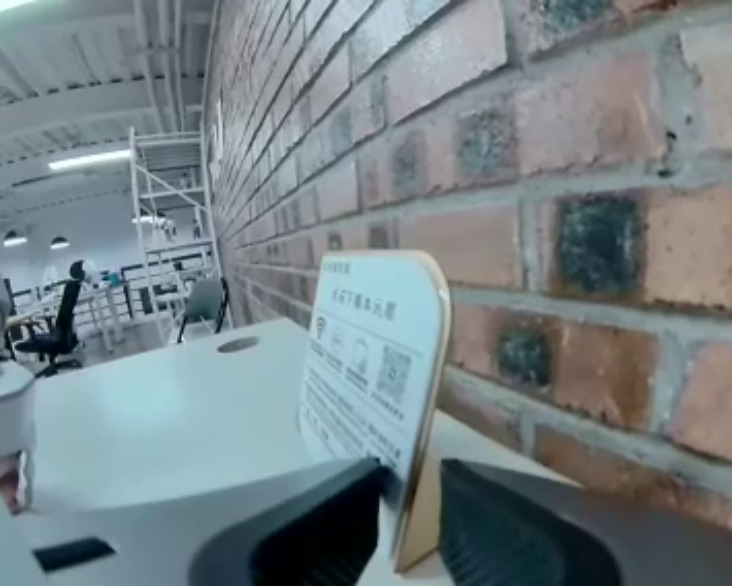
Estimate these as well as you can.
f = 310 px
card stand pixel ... (378, 378)
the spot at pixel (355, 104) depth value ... 11 inches.
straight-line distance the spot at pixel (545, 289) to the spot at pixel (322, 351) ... 5 inches.
